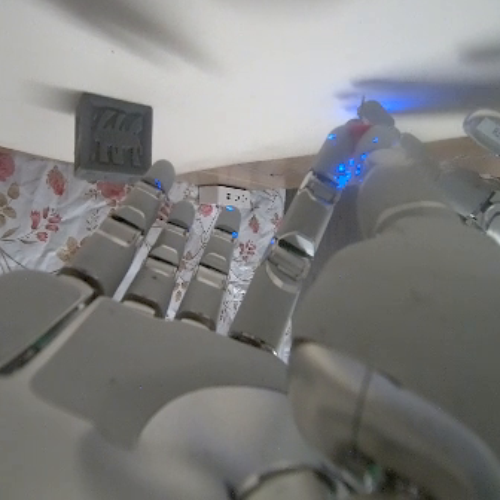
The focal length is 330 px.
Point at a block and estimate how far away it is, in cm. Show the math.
Pixel: (113, 121)
Endpoints: (76, 137), (151, 140)
Size in the image = √((151 - 76)² + (140 - 137)²) = 75 px
Physical size ≈ 5.6 cm
Distance from the camera = focal length × physical size / size in the image = 330 × 5.6 / 75 = 24.6 cm
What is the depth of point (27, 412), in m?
0.051
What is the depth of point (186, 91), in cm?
24.0
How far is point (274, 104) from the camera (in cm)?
26.2
